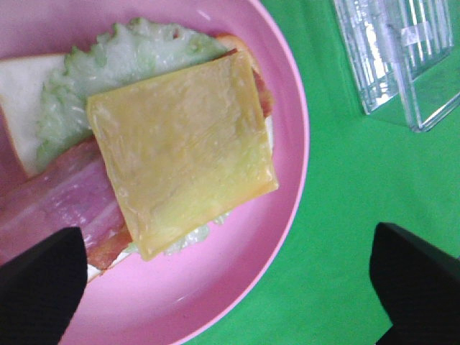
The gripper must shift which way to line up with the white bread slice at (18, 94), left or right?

left

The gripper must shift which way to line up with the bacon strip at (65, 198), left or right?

left

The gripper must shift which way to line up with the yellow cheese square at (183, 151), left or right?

left

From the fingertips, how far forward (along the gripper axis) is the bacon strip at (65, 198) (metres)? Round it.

about 0.06 metres

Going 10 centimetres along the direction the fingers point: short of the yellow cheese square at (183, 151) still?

no

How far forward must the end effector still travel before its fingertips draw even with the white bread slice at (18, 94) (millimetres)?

about 66 millimetres

